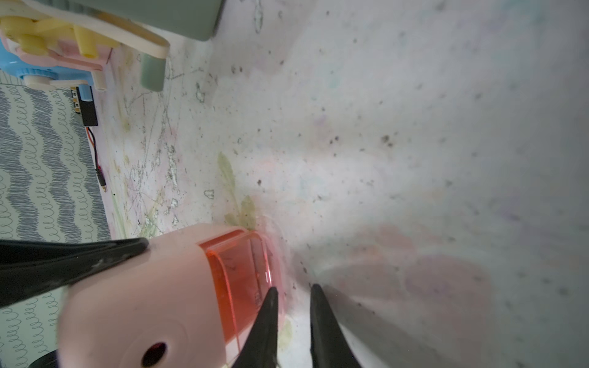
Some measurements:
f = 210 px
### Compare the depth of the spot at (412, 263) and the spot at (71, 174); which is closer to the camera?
spot at (412, 263)

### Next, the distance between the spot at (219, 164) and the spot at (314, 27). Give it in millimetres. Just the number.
91

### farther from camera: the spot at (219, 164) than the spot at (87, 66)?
no

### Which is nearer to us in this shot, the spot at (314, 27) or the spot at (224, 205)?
spot at (314, 27)

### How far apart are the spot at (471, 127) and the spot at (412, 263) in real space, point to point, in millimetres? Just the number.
42

